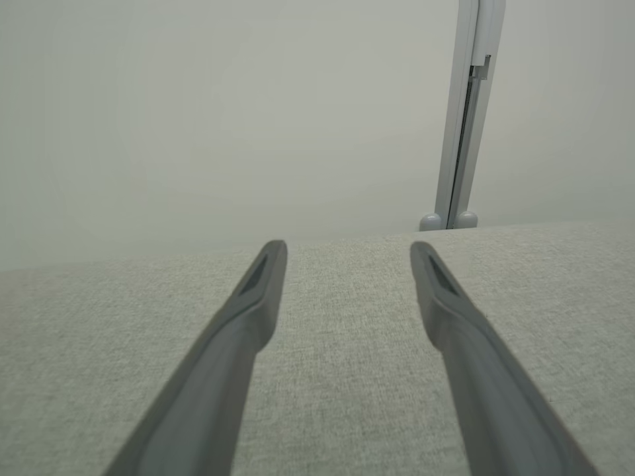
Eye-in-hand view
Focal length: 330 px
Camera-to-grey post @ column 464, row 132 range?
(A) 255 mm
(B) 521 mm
B
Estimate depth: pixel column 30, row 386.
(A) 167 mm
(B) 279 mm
A
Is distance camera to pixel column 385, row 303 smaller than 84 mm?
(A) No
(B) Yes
A
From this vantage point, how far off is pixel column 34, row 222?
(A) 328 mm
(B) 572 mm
B
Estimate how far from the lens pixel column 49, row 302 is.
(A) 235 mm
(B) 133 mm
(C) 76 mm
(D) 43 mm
A
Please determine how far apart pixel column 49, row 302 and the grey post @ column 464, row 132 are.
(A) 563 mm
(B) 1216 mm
A
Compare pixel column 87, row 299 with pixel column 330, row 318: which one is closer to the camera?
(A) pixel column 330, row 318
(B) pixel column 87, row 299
A
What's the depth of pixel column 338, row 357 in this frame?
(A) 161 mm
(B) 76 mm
A
